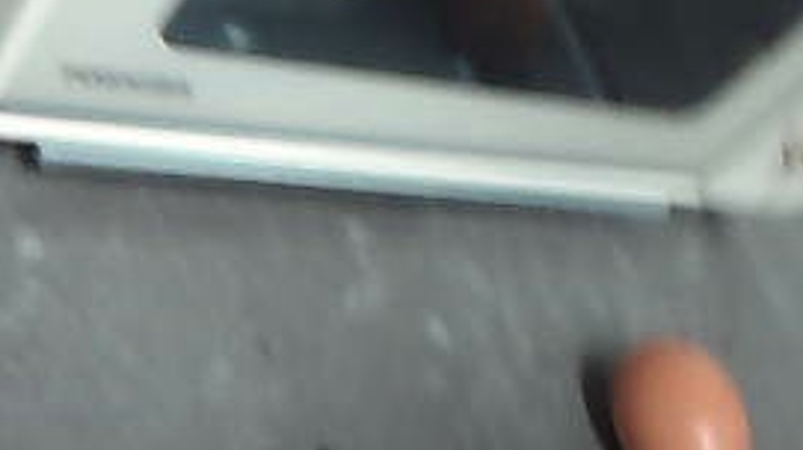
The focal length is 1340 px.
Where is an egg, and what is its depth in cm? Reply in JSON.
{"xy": [682, 424], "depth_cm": 45.8}
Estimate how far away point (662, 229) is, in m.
0.570
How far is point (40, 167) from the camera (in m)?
0.423
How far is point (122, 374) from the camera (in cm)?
39.2
